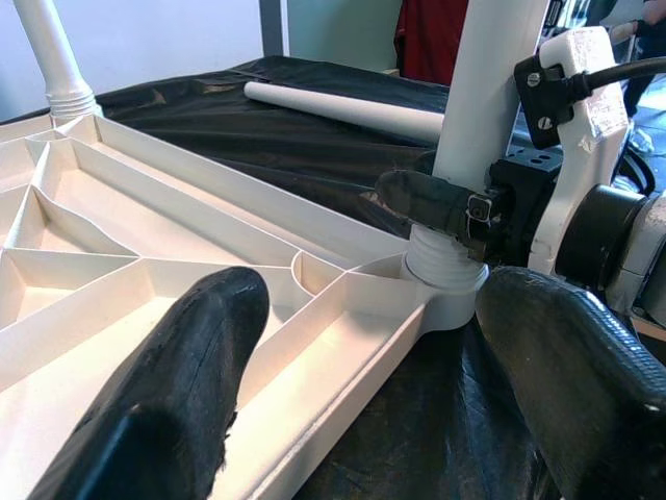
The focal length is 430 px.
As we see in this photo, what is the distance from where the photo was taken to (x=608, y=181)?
0.188 metres

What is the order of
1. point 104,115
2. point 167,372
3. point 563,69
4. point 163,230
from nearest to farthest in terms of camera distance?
point 167,372, point 563,69, point 163,230, point 104,115

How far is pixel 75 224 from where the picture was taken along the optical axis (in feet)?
0.908

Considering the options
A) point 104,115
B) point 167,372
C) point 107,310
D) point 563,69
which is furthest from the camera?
point 104,115

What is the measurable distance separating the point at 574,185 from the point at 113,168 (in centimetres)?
34.2

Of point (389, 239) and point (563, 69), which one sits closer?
point (563, 69)

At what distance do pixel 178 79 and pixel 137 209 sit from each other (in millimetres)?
410

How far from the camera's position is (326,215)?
28.2cm

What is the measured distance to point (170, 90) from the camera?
0.635m

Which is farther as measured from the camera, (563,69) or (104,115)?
(104,115)

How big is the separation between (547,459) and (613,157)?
0.153 meters

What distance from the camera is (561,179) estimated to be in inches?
6.84

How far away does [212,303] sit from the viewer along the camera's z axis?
0.076 meters

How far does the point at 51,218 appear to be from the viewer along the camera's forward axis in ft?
0.952

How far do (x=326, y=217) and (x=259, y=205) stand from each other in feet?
0.208

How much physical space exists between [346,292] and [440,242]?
59 millimetres

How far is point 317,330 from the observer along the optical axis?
0.740ft

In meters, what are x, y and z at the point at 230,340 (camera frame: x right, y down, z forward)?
(-0.019, 0.017, 0.078)

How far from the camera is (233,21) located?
85.2cm

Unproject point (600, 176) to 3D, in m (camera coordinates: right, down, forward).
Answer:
(0.114, -0.030, 0.180)

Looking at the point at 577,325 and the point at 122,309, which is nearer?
the point at 577,325

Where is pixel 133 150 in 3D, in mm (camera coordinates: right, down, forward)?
(-192, -93, 403)

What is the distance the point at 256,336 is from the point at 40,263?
0.210m
